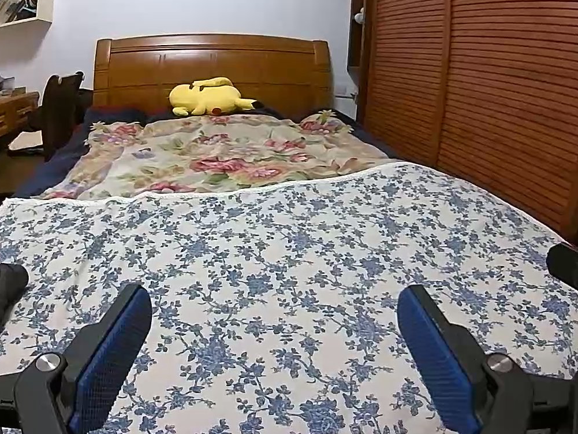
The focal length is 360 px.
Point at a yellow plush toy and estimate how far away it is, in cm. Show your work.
Pixel: (216, 96)
Edges: (170, 103), (239, 92)
Size in the image = sqrt((239 - 170)^2 + (103 - 92)^2) = 70 px
Real size: about 36.6 cm
Distance from the camera = focal length * real size / size in the image = 360 * 36.6 / 70 = 188.2 cm
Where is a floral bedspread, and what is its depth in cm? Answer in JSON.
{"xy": [194, 154], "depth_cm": 134.2}
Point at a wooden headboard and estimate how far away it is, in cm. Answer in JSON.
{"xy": [287, 73], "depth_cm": 205.0}
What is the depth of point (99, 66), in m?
1.779
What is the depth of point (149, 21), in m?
1.834
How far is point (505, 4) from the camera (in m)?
0.804
